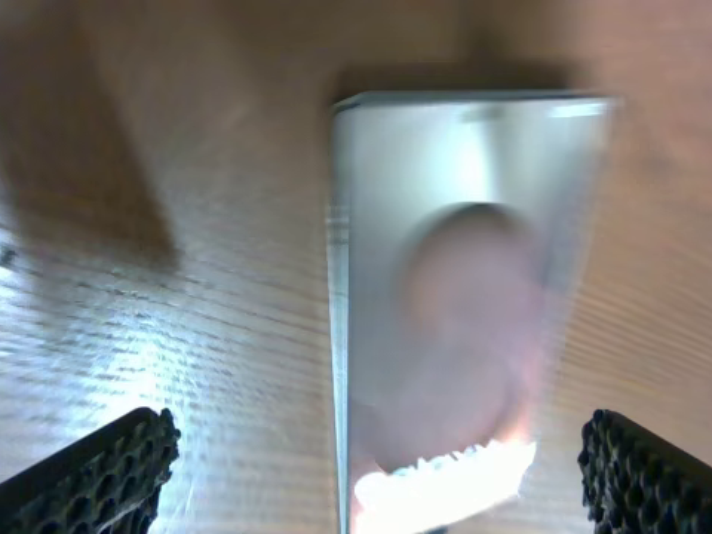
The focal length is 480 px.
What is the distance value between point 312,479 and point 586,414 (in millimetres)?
131

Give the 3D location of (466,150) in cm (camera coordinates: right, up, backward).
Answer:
(3.0, 3.1, -12.8)

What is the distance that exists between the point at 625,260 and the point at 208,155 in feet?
0.52

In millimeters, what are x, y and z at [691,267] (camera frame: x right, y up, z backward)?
(148, 0, -203)

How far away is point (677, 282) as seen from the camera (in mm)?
202

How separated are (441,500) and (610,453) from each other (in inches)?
4.64

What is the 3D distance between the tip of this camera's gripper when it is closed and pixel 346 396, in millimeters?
55

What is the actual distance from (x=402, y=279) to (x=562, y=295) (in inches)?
2.96

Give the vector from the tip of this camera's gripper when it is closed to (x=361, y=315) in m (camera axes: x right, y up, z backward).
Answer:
(-0.002, 0.020, -0.042)

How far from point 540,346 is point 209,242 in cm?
12.7

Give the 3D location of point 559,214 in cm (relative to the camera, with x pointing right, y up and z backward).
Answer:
(6.7, 1.7, -15.6)

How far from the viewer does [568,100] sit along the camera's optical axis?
5.38 inches

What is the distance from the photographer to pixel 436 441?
172 mm

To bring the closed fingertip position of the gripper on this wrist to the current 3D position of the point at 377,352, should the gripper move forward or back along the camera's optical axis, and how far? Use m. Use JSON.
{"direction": "forward", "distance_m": 0.050}

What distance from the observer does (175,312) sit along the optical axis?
4.95 inches

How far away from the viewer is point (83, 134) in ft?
0.34

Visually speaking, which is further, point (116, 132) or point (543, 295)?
point (543, 295)

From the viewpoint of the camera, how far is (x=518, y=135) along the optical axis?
13.2cm

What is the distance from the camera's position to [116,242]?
0.374 feet

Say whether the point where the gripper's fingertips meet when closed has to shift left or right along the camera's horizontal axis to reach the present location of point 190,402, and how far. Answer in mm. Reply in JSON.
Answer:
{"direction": "left", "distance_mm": 50}

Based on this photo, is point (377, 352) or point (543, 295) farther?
point (543, 295)

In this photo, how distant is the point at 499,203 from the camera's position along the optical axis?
139 millimetres

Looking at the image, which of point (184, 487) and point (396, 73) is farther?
point (184, 487)

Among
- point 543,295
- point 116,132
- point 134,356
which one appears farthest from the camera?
point 543,295

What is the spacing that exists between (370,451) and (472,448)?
4.5 cm

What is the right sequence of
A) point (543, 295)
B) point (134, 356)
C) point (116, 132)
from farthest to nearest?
point (543, 295), point (134, 356), point (116, 132)

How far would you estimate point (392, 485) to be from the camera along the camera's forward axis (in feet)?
0.57
